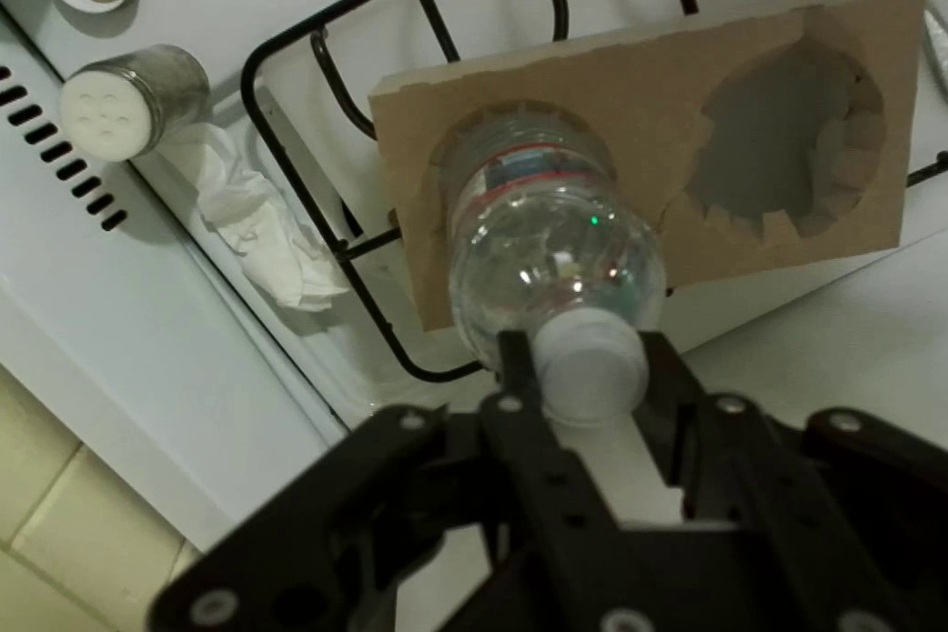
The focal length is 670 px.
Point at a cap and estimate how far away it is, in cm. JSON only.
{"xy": [587, 344], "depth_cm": 15.2}
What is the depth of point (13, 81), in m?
0.34
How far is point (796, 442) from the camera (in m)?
0.12
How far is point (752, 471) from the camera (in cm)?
9.9
